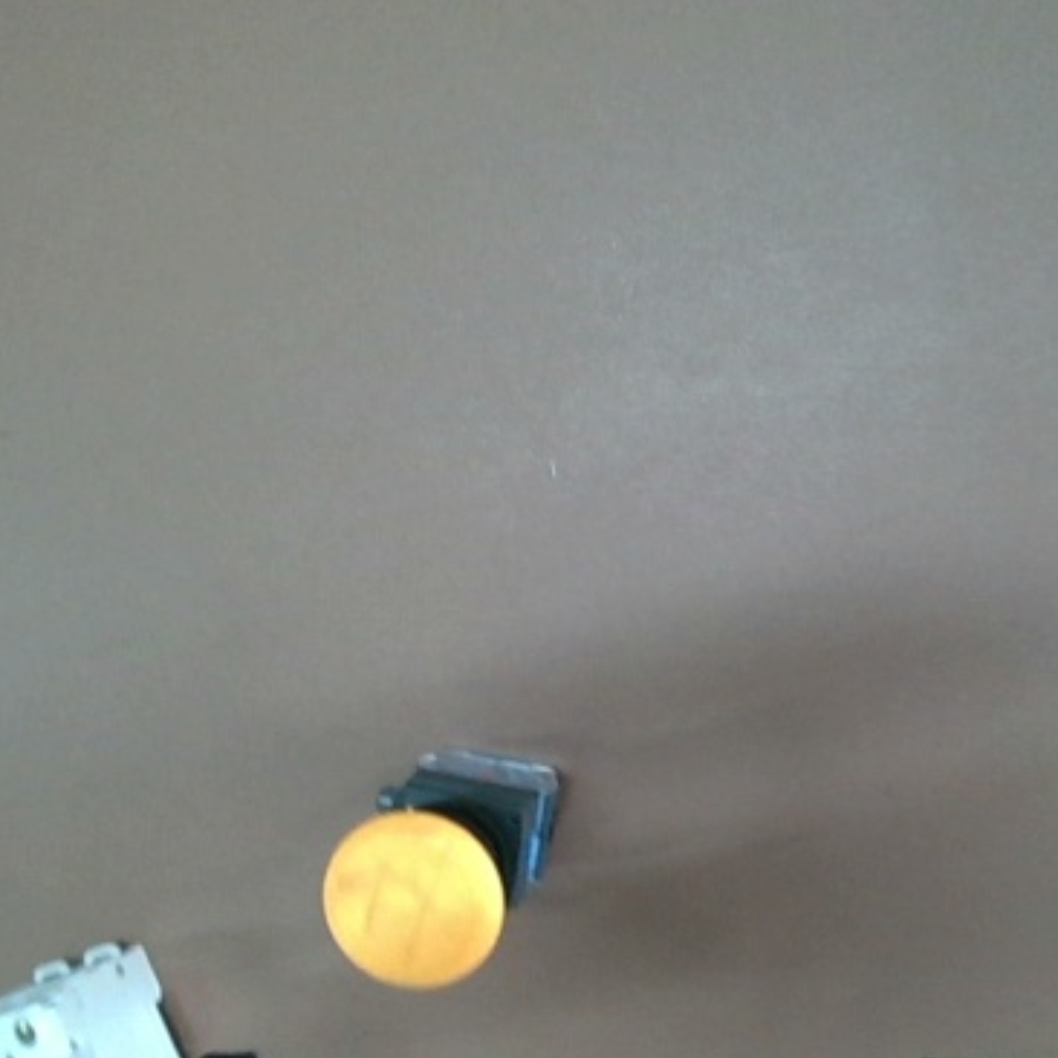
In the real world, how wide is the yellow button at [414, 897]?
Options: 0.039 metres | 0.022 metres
0.039 metres
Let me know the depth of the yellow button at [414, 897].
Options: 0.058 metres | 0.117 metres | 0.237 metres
0.237 metres
